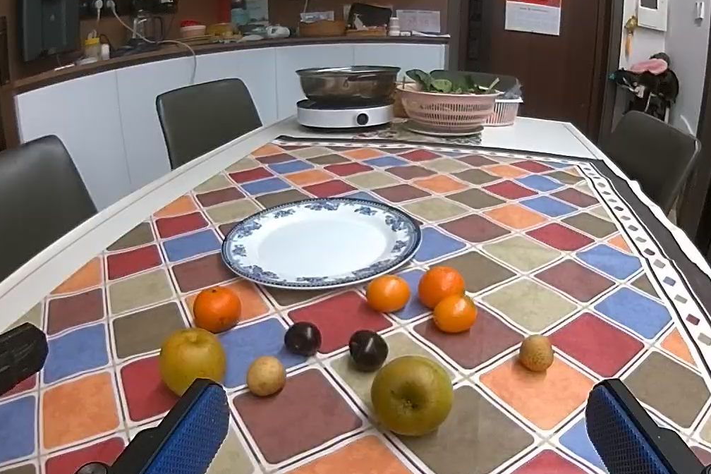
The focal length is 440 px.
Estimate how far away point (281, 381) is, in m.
0.271
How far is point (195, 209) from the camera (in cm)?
56.5
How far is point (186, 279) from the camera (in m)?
0.402
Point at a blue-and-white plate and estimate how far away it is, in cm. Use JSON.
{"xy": [332, 242], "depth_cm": 47.3}
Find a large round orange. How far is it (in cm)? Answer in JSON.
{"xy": [438, 283], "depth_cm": 35.8}
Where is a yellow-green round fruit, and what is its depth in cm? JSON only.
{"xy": [410, 391], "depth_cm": 23.6}
